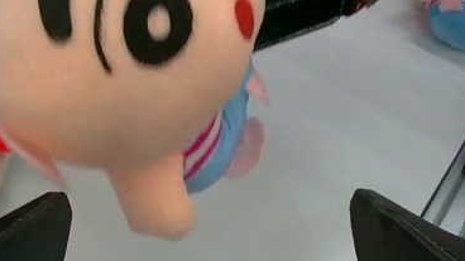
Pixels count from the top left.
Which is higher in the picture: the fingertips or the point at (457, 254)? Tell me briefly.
The fingertips are higher in the picture.

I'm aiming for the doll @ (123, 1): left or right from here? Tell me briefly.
That's left.

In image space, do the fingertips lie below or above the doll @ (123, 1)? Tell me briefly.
In the photo, the fingertips are below the doll @ (123, 1).

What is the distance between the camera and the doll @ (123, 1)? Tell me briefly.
Depth: 5.0 in.

